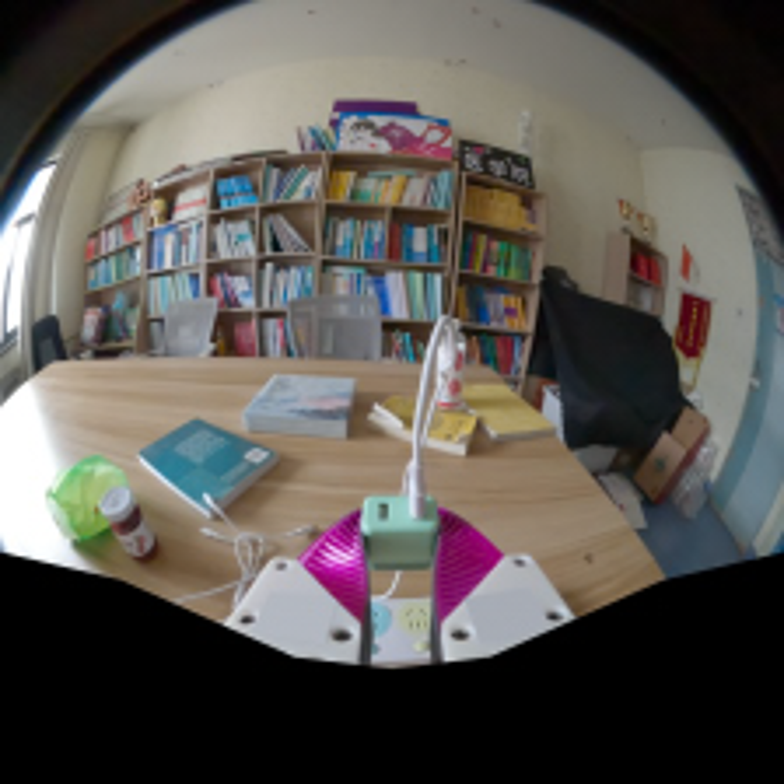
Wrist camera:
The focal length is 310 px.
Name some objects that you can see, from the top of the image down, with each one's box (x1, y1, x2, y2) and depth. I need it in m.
wooden bookshelf: [130, 150, 458, 357], 1.431 m
wooden bookshelf: [452, 172, 546, 392], 1.702 m
wooden bookshelf: [602, 231, 668, 318], 1.918 m
gray mesh chair: [287, 294, 382, 360], 1.459 m
gray mesh chair: [150, 298, 217, 357], 1.618 m
light blue book: [242, 374, 357, 438], 0.588 m
yellow book: [462, 385, 556, 441], 0.691 m
cardboard box: [542, 385, 616, 472], 1.617 m
yellow book: [368, 396, 480, 455], 0.579 m
teal book: [140, 420, 280, 518], 0.422 m
white cable: [172, 494, 318, 609], 0.309 m
white power strip: [371, 598, 430, 665], 0.215 m

